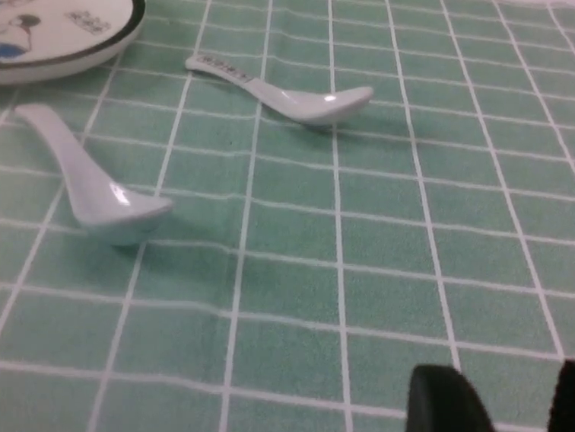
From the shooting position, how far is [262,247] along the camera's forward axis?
343mm

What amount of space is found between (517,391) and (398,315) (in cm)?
5.9

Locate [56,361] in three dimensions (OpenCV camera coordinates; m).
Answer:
(-0.094, 0.059, 0.275)

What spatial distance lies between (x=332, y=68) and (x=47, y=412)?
319mm

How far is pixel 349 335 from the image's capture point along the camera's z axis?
0.307 meters

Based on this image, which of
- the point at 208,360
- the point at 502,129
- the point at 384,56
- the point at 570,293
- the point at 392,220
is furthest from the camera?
the point at 384,56

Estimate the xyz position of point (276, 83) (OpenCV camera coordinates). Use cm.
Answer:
(-0.8, -8.9, 46.7)

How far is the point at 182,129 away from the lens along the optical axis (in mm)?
411

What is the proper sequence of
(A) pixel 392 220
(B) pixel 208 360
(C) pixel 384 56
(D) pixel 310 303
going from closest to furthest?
(B) pixel 208 360, (D) pixel 310 303, (A) pixel 392 220, (C) pixel 384 56

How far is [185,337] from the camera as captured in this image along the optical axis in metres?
0.293

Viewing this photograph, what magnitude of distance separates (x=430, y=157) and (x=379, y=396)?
7.23 inches

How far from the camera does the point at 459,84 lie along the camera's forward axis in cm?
49.4

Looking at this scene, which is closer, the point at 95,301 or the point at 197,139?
the point at 95,301

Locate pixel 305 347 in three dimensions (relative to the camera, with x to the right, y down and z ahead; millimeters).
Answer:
(8, 57, 298)

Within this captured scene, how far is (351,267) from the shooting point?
340mm

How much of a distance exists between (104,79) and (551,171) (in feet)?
0.929

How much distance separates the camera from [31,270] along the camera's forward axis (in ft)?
1.018

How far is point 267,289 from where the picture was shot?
322mm

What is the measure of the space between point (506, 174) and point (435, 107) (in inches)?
3.00

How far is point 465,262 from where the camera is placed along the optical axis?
13.94 inches

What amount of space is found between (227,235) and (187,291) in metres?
0.043

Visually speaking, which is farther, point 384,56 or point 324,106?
point 384,56

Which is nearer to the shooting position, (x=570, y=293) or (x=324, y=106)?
(x=570, y=293)
